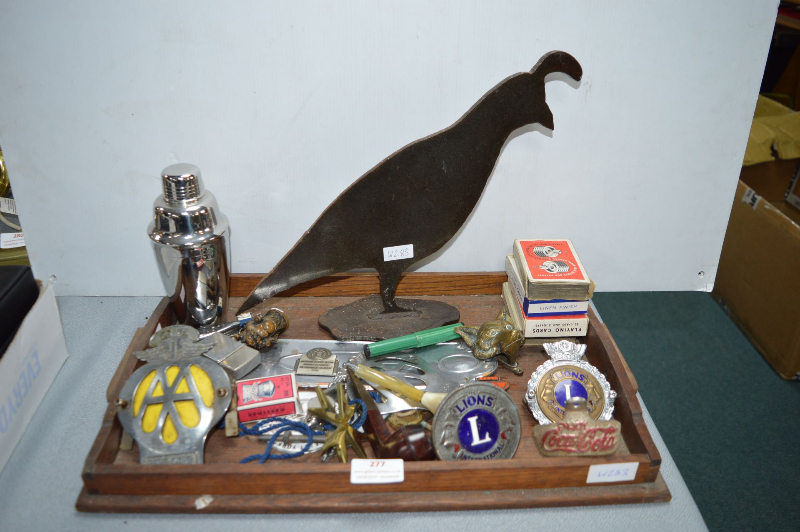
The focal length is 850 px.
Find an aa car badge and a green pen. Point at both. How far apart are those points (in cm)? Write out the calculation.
Aa car badge: pixel (173, 397), depth: about 73.0 cm
Green pen: pixel (412, 341), depth: about 83.7 cm
Gap across the image: about 21.0 cm
Depth gap = 83.7 - 73.0 = 10.7 cm
Total distance = sqrt(gap across the image^2 + depth gap^2) = sqrt(21.0^2 + 10.7^2) = 23.6 cm
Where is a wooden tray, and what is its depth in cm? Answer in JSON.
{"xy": [420, 477], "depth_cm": 69.2}
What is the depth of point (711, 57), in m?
0.875
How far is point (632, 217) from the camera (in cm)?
96.1
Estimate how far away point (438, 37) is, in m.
0.841
